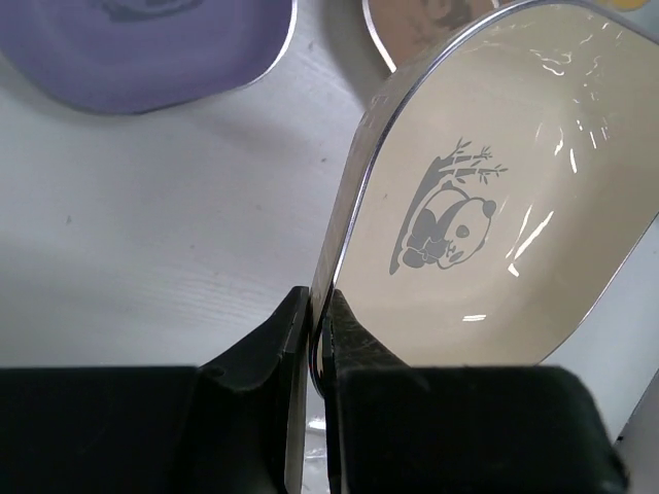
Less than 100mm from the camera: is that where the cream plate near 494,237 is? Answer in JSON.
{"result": false}
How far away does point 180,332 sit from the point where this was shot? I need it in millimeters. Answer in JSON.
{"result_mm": 276}
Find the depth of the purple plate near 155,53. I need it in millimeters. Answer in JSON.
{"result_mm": 217}
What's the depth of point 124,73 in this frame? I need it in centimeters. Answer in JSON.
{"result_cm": 21.4}
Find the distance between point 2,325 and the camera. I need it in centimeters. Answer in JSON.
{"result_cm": 23.0}
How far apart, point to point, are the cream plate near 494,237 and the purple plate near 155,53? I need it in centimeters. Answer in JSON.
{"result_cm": 19.9}
